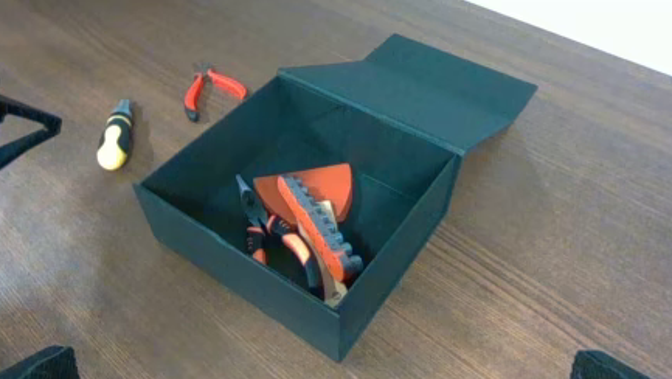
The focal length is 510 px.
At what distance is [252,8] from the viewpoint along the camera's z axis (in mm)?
739

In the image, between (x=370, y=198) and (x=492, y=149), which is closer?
(x=370, y=198)

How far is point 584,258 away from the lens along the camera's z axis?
455mm

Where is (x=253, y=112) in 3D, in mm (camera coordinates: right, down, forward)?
(-79, -74, 484)

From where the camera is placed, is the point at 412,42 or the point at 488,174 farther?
the point at 412,42

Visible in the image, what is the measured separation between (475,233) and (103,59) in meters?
0.515

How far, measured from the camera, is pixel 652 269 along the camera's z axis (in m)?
0.447

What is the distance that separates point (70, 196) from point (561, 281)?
469 mm

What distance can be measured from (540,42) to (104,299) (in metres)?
0.613

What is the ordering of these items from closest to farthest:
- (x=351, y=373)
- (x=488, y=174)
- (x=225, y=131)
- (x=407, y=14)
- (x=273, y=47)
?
(x=351, y=373)
(x=225, y=131)
(x=488, y=174)
(x=273, y=47)
(x=407, y=14)

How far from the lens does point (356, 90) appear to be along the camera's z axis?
502 millimetres

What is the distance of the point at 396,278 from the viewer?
42.1 cm

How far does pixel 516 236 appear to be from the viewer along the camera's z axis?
0.469 meters

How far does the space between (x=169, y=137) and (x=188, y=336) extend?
24.2 centimetres

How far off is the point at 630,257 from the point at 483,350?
0.173 m

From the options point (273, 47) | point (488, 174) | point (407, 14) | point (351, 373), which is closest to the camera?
point (351, 373)

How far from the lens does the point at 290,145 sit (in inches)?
21.20

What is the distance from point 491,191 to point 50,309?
1.367 ft

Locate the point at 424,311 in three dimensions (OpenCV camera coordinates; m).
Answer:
(0.073, 0.101, 0.418)

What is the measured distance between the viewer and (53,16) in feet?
2.373

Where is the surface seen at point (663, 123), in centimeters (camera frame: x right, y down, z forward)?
(37.1, -7.5, 57.6)

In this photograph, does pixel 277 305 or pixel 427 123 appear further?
pixel 427 123

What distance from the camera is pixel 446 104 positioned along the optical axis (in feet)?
1.826
